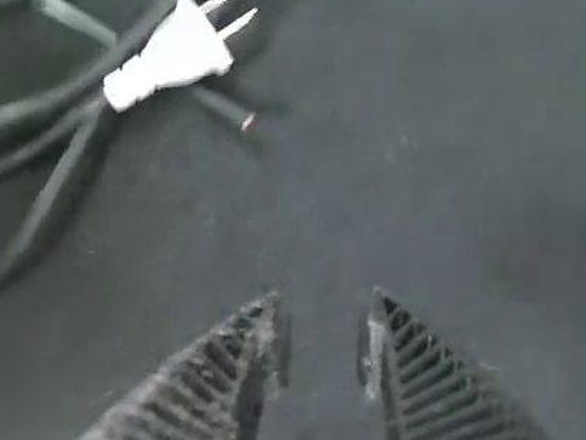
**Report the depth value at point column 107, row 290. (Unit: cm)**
That's 23.5 cm.

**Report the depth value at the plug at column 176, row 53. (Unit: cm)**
That's 21.1 cm.

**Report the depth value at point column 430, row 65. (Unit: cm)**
That's 22.0 cm.

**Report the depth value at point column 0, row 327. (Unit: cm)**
That's 23.7 cm.

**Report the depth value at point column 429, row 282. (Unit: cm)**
That's 23.6 cm.

